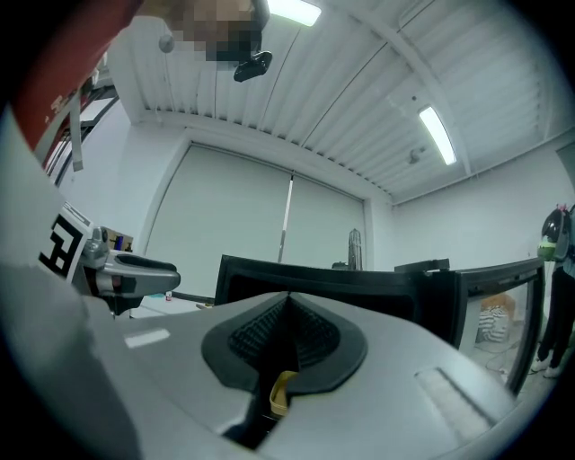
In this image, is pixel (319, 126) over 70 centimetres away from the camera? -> Yes
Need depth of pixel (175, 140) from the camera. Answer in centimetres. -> 140.0 centimetres
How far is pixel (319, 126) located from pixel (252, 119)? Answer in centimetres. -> 97.3 centimetres
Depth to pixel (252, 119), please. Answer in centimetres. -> 164.6 centimetres
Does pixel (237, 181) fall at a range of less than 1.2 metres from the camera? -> No
